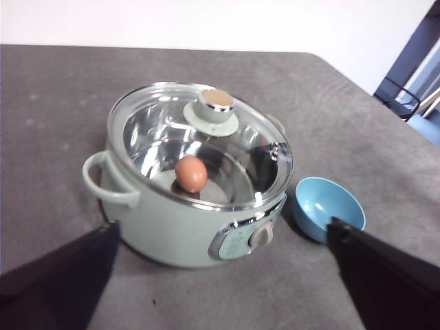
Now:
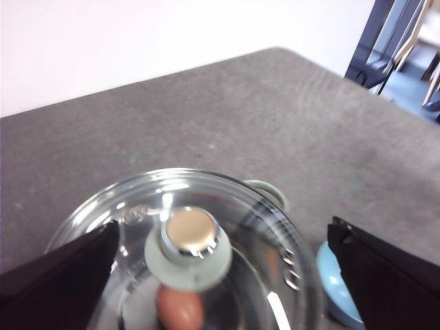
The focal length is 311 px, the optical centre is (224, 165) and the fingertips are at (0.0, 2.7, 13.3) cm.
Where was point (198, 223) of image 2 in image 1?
[223, 98]
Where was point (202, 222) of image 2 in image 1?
[225, 98]
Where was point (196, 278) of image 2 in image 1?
[213, 129]
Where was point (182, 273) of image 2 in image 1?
[205, 125]
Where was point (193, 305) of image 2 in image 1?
[201, 172]
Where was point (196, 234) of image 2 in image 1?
[219, 102]
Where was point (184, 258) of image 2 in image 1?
[210, 109]
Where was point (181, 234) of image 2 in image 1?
[210, 99]
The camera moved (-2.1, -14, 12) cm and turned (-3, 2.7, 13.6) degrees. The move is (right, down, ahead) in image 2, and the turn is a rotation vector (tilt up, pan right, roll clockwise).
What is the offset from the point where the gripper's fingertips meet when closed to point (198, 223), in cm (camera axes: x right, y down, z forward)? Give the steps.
Same point in image 1: (223, 98)
Lens distortion: small
Without the rotation = (223, 98) rotated by (3, -2.7, -13.6) degrees = (190, 85)
Shift in y = 85 - 223 = -138 px
Pixels from centre = 85 - 165 = -80 px
Depth = (focal length · move down - pixels from centre · move ahead) / shift = (311 · (-14) - (-80) · 12) / (-138) = (-4354 - (-960)) / (-138) = -3394 / (-138) = 24.6 cm
Right of the camera = (x - centre x) · depth / focal length = (198 - 224) · 24.6 / 311 = -2.1 cm
Down from the camera = (y - centre y) · depth / focal length = (223 - 165) · 24.6 / 311 = 4.6 cm
From the fingertips = (right, down, depth) - fingertips = (-2.1, 4.6, 24.6) - (0.0, 2.7, 13.3) = (-2.1, 1.9, 11.3) cm
Between the fingers? no
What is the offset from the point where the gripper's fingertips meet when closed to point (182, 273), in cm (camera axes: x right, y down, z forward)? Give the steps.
Same point in image 1: (205, 125)
Lens distortion: small
Without the rotation = (205, 125) rotated by (3, -2.7, -13.6) degrees = (179, 116)
Shift in y = 116 - 273 = -157 px
Pixels from centre = 116 - 165 = -49 px
Depth = (focal length · move down - pixels from centre · move ahead) / shift = (311 · (-14) - (-49) · 12) / (-157) = (-4354 - (-588)) / (-157) = -3766 / (-157) = 24.0 cm
Right of the camera = (x - centre x) · depth / focal length = (182 - 224) · 24.0 / 311 = -3.2 cm
Down from the camera = (y - centre y) · depth / focal length = (273 - 165) · 24.0 / 311 = 8.3 cm
From the fingertips = (right, down, depth) - fingertips = (-3.2, 8.3, 24.0) - (0.0, 2.7, 13.3) = (-3.2, 5.6, 10.7) cm
Between the fingers? no
